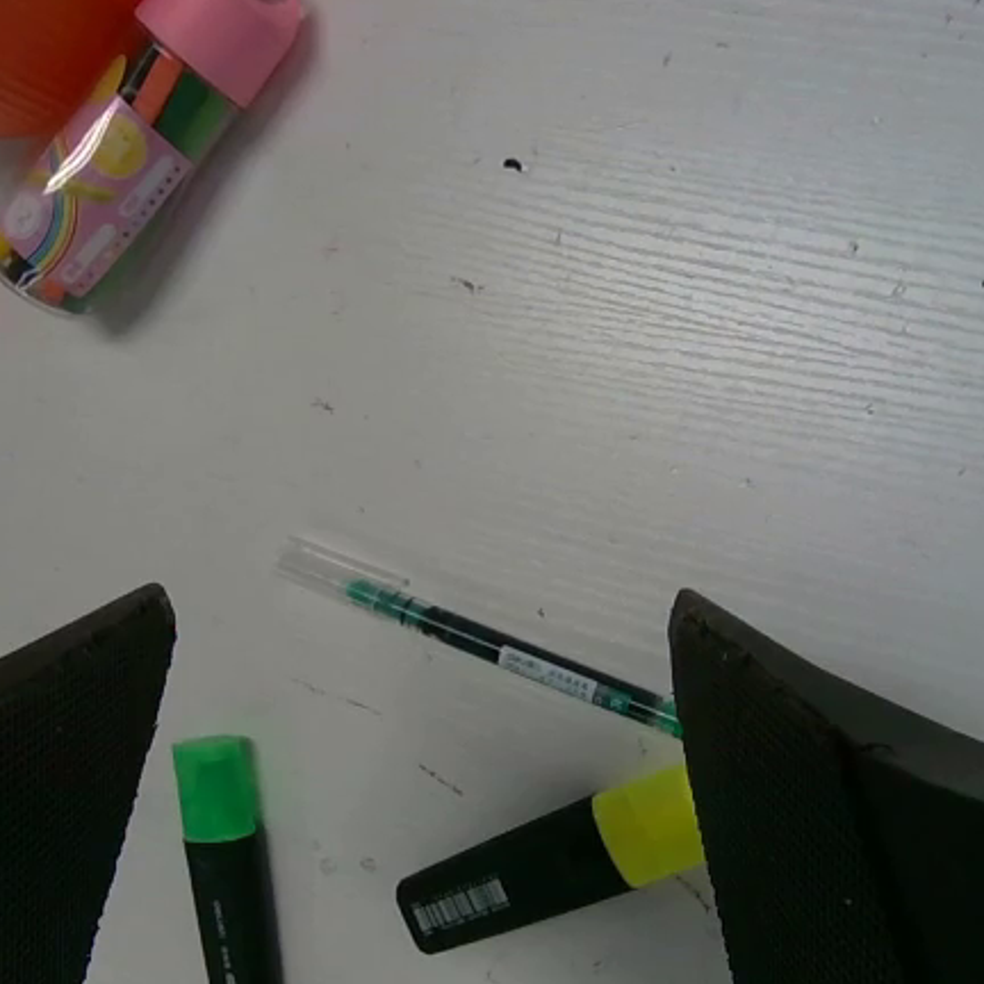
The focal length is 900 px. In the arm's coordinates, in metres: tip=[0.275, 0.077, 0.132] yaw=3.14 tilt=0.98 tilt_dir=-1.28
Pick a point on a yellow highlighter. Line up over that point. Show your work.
Yellow highlighter: pixel (629, 837)
Where the gripper would land: (596, 579)
Gap right in the image ~ 0.013 m
Gap up in the image ~ -0.069 m
Image right, in the arm's axes = (cos(yaw), sin(yaw)) = (cos(3.14), sin(3.14)) = (-1.000, 0.002)
Image up, in the arm's axes = (-sin(yaw), cos(yaw)) = (-0.002, -1.000)
Move = gap right * image right + gap up * image up = 0.013 * (-1.000, 0.002) + (-0.069) * (-0.002, -1.000) = (-0.013, 0.069) m
New position = tip + move = (0.275, 0.077) + (-0.013, 0.069) = (0.262, 0.146) m
Distance to move = sqrt((-0.013)**2 + 0.069**2) = 0.070 m
Lined up before moving (within 0.02 m)? 0.070 >= 0.02, so no
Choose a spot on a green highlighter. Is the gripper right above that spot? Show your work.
Green highlighter: pixel (224, 843)
Where the gripper would land: (596, 579)
Gap right in the image ~ -0.122 m
Gap up in the image ~ -0.090 m
Image right, in the arm's axes = (cos(yaw), sin(yaw)) = (cos(3.14), sin(3.14)) = (-1.000, 0.002)
Image up, in the arm's axes = (-sin(yaw), cos(yaw)) = (-0.002, -1.000)
Move = gap right * image right + gap up * image up = -0.122 * (-1.000, 0.002) + (-0.090) * (-0.002, -1.000) = (0.122, 0.090) m
New position = tip + move = (0.275, 0.077) + (0.122, 0.090) = (0.397, 0.167) m
Distance to move = sqrt(0.122**2 + 0.090**2) = 0.152 m
Lined up (within 0.02 m)? 0.152 >= 0.02, so no
